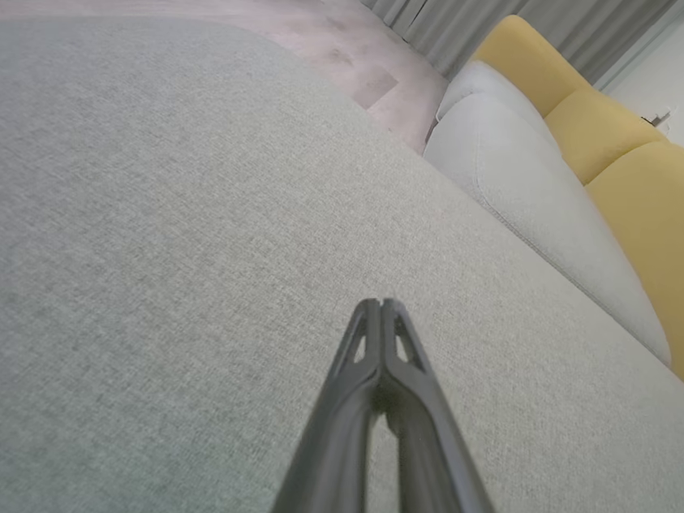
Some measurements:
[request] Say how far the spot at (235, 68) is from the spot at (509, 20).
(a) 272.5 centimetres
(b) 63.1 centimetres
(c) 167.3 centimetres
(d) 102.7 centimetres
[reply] (a) 272.5 centimetres
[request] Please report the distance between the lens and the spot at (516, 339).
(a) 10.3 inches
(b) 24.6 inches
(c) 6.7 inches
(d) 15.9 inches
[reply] (a) 10.3 inches
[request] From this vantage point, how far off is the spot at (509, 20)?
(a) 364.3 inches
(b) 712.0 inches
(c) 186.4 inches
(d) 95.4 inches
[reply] (d) 95.4 inches
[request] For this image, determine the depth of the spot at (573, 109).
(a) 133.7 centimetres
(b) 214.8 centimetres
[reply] (b) 214.8 centimetres
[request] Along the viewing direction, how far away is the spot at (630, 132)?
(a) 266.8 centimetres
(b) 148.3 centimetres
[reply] (b) 148.3 centimetres
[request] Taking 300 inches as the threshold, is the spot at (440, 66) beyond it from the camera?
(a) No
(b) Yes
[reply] (a) No
